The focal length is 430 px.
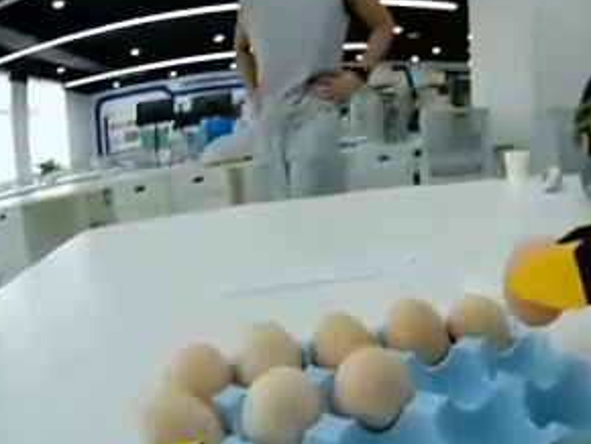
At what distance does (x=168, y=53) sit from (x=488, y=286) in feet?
21.82

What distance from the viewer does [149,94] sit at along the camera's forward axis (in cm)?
622.9

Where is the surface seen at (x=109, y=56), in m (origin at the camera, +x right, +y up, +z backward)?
(-3.122, 2.502, -6.032)

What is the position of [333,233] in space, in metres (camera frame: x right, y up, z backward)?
(0.063, -0.019, -0.719)

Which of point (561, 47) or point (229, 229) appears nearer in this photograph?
point (229, 229)

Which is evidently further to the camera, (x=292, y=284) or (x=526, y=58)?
(x=526, y=58)

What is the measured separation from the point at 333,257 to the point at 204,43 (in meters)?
6.37

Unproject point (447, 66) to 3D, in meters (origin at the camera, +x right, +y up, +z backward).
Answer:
(2.013, 2.238, -5.570)

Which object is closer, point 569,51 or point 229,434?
point 229,434

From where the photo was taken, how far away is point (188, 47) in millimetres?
6117

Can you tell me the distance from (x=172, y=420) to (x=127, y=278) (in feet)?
1.52

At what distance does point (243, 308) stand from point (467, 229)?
388 millimetres

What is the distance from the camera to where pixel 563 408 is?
7.12 inches

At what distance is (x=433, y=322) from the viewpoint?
253 millimetres

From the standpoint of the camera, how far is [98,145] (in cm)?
628.3

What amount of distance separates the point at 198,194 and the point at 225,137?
443mm

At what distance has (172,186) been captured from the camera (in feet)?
8.82

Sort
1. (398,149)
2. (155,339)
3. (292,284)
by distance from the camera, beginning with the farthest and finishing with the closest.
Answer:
(398,149) > (292,284) > (155,339)

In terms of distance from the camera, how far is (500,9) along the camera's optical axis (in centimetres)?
317.2

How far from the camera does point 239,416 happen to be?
0.21 m

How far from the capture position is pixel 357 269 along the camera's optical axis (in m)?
0.52

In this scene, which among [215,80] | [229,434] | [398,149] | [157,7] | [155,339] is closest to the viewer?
[229,434]

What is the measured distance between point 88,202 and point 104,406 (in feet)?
11.59
